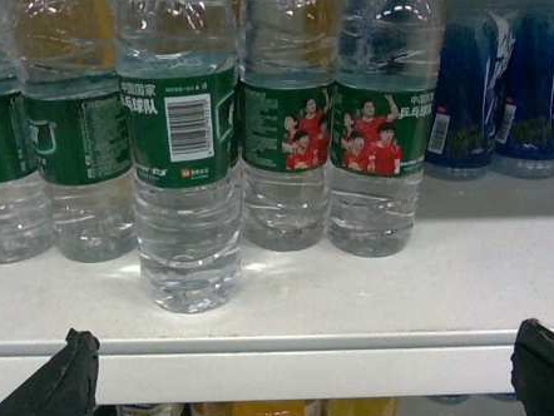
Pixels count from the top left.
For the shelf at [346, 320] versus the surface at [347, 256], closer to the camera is the shelf at [346, 320].
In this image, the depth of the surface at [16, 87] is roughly 29.8 cm.
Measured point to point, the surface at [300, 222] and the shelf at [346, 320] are 8.6 cm apart.
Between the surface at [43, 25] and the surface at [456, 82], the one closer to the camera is the surface at [43, 25].
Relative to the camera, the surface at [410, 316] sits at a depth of 29.6 cm.
